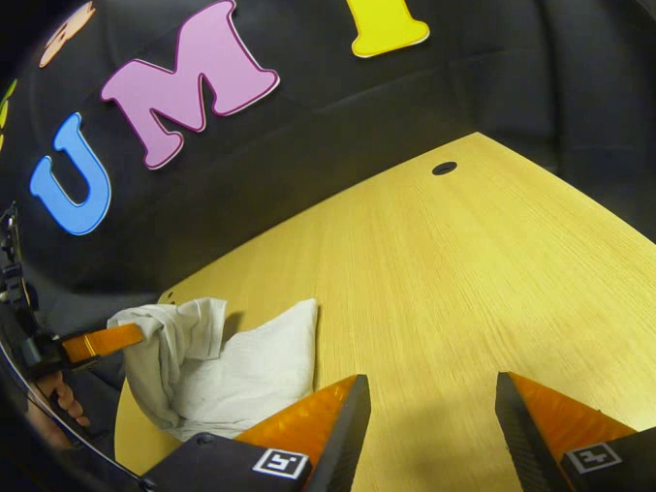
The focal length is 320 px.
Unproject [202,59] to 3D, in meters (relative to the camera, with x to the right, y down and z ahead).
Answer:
(-0.298, -0.417, 0.494)

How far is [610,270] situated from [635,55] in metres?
0.515

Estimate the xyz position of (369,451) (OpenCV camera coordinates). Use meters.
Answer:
(0.021, 0.217, 0.230)

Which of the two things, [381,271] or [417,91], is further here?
[417,91]

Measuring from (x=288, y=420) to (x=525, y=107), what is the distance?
0.772m

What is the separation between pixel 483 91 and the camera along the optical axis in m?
0.568

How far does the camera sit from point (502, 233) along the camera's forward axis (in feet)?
1.177

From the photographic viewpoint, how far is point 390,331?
1.112 feet

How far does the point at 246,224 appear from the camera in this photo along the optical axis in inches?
31.88

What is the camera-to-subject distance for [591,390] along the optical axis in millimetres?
152

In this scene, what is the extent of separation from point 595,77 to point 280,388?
809 millimetres

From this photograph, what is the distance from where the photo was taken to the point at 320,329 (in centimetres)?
41.0

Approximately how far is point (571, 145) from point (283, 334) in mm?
729

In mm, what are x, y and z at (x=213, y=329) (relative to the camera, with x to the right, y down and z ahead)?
(-187, 143, 450)

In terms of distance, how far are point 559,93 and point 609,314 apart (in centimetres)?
58.2

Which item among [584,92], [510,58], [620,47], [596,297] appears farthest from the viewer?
[510,58]

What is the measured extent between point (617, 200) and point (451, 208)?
1.464ft

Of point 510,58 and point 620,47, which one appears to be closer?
point 620,47

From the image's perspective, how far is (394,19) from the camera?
0.452 metres

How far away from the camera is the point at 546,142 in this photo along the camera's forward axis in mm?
563

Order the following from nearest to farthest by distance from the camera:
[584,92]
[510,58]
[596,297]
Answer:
[596,297]
[584,92]
[510,58]

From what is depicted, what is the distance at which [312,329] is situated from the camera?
39.6cm

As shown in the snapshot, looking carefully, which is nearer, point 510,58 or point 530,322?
point 530,322
